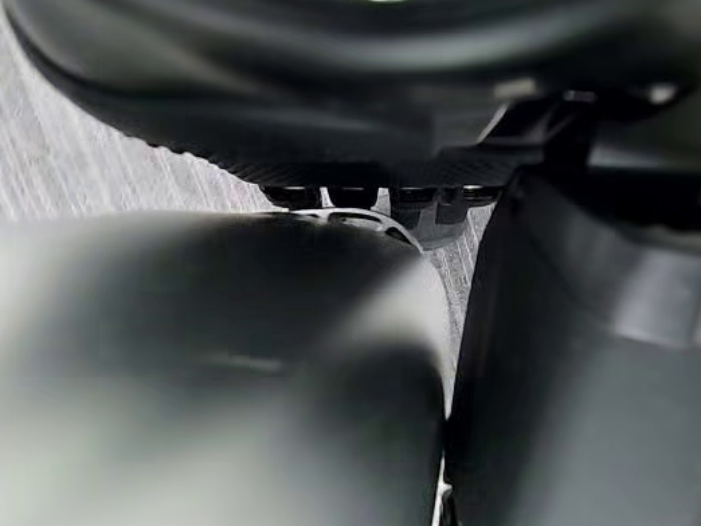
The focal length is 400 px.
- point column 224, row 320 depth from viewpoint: 6.8 cm
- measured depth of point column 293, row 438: 5.6 cm
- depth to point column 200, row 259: 8.0 cm
